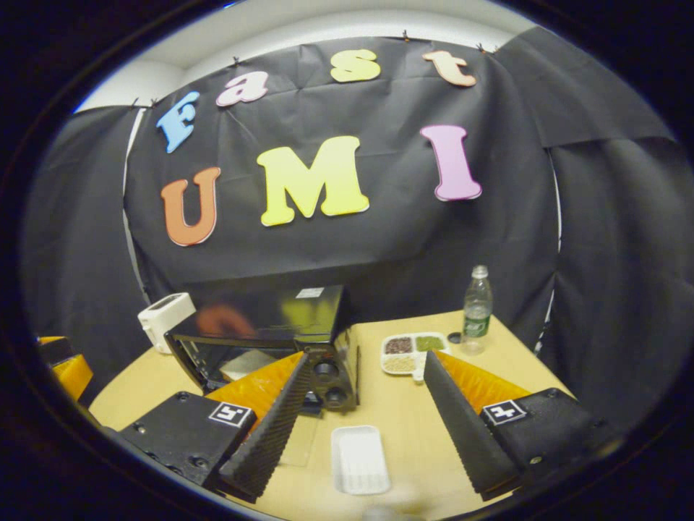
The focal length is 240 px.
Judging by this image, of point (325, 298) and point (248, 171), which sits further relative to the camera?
point (248, 171)

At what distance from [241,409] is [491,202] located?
0.737 m

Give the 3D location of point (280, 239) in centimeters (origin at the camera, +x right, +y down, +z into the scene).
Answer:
(-19.7, -6.9, 66.3)

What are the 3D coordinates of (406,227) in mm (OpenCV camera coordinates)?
(161, -102, 615)

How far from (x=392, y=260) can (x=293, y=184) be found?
0.377m

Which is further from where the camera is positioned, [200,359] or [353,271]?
[353,271]

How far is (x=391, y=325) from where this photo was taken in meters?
0.612

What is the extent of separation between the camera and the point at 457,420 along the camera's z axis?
0.231 feet

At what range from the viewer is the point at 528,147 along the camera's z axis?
506 millimetres

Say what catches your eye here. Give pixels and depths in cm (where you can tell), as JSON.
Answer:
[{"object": "empty white tray", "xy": [361, 458]}, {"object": "plastic bottle", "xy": [476, 307], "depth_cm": 39.7}, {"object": "divided dish", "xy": [415, 350], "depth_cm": 46.6}, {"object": "sandwich", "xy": [247, 363]}, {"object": "wooden table", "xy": [405, 420], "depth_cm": 28.8}, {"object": "oven", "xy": [276, 333], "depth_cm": 30.9}]

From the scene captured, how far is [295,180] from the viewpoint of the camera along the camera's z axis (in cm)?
62.9

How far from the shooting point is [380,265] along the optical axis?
64.5 cm

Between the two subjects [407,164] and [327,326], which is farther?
[407,164]

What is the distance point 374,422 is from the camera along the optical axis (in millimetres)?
296

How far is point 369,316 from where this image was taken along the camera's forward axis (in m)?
0.681

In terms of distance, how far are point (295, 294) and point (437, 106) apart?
73.8cm

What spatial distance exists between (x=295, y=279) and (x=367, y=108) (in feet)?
2.099

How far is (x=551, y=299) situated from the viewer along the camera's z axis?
0.611 m
